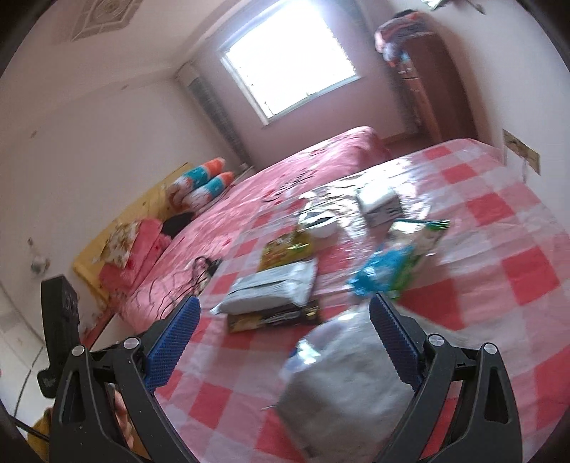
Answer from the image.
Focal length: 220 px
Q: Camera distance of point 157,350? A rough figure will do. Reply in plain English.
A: The depth of point 157,350 is 6 centimeters.
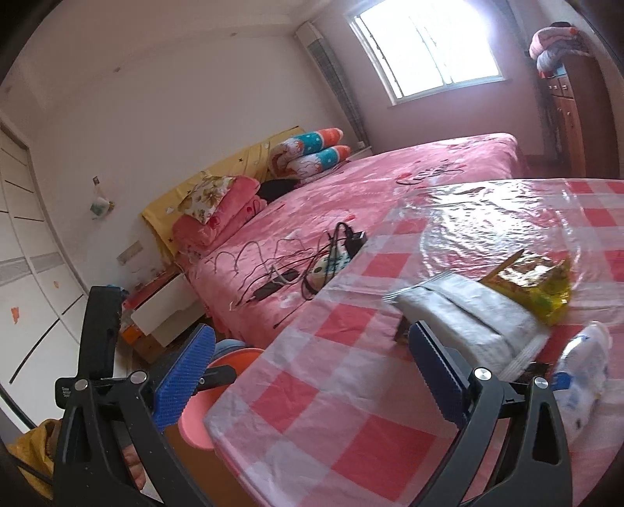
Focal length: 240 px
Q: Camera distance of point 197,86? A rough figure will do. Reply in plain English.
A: The depth of point 197,86 is 176 centimeters.
